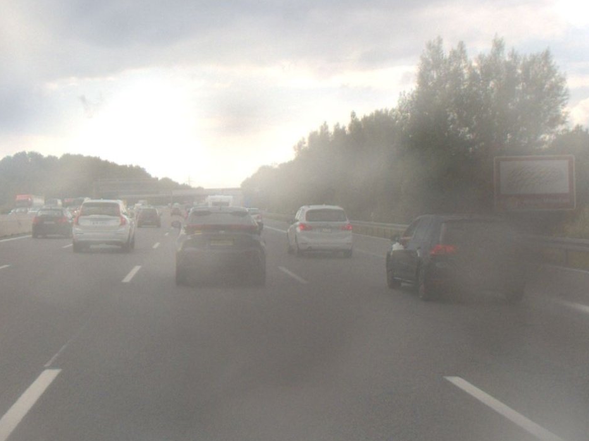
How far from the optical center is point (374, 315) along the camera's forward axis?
1456cm

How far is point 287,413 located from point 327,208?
78.5 ft

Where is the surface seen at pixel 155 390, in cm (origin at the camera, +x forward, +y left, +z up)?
(832, 114, -133)

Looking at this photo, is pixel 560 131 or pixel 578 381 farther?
pixel 560 131

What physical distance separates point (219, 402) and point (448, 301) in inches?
354

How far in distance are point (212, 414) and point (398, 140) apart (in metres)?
47.9

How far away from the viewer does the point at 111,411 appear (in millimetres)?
7471

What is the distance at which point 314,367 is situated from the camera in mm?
9712

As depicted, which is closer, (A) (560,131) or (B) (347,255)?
(B) (347,255)

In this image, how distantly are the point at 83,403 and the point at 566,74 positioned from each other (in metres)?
46.3

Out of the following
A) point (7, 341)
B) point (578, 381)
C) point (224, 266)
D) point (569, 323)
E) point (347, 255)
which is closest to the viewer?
point (578, 381)

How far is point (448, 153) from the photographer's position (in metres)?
52.4

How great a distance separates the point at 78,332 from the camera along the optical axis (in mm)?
12171

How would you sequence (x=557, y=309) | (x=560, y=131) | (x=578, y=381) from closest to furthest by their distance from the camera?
(x=578, y=381)
(x=557, y=309)
(x=560, y=131)

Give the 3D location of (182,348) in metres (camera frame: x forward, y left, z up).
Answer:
(10.80, 1.18, -1.30)

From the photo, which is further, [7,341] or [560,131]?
[560,131]

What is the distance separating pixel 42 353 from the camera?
10180 mm

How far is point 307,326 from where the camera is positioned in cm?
1313

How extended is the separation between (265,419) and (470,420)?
1.52 m

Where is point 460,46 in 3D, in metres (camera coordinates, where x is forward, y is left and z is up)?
(57.85, -9.17, 9.25)

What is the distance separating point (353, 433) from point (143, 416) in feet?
4.99

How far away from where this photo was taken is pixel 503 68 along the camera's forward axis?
175 ft

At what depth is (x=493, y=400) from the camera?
8.24 meters
